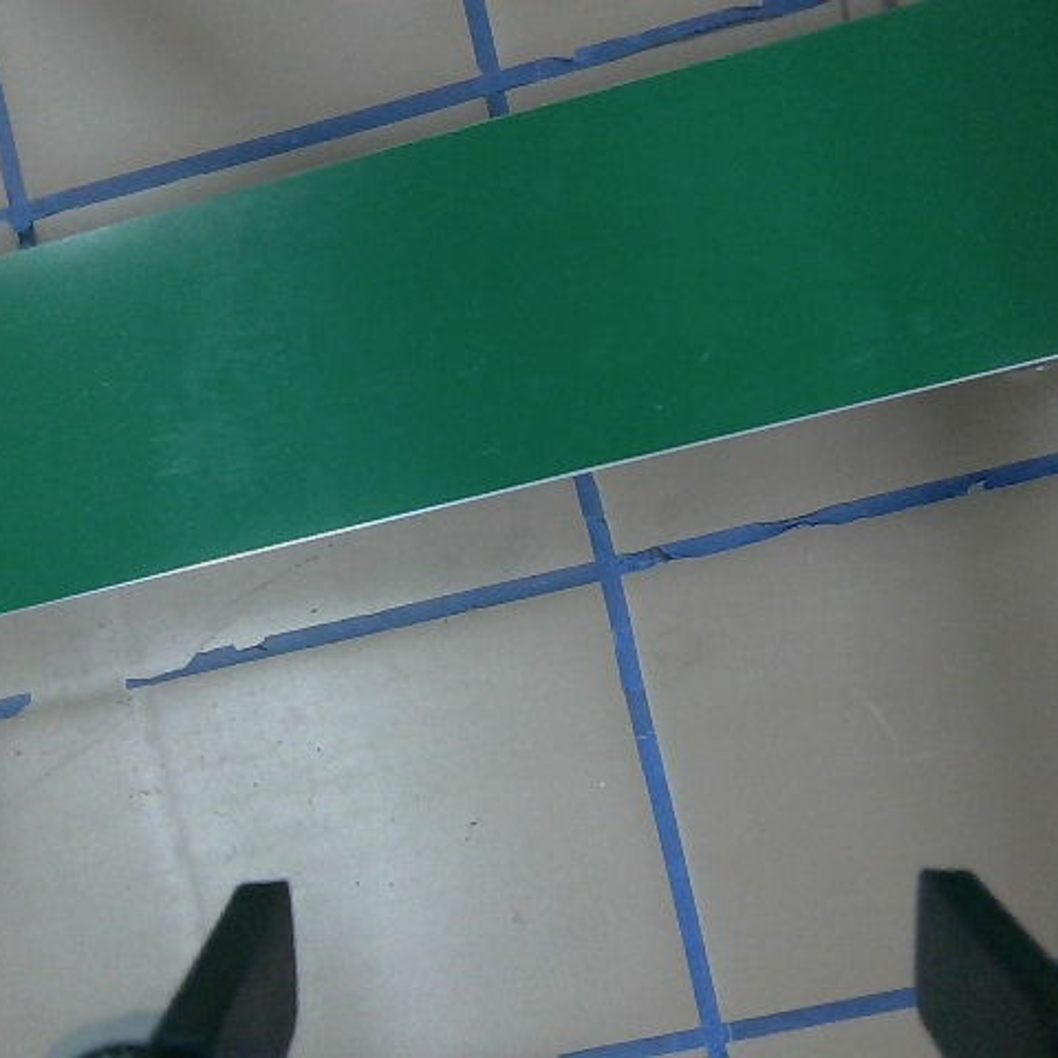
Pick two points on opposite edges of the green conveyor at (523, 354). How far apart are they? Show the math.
Real size ≈ 14.7 cm
Edge pixels: (469, 130), (553, 475)
Size in the image = sqrt((553 - 469)^2 + (475 - 130)^2) = 355 px
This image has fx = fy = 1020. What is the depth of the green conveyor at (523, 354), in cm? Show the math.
Distance from the camera = focal length * real size / size in the image = 1020 * 14.7 / 355 = 42.2 cm
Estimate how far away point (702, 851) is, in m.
0.507
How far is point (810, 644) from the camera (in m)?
0.497
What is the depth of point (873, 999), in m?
0.506
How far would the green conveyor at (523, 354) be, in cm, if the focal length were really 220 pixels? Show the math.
Distance from the camera = focal length * real size / size in the image = 220 * 14.7 / 355 = 9.1 cm
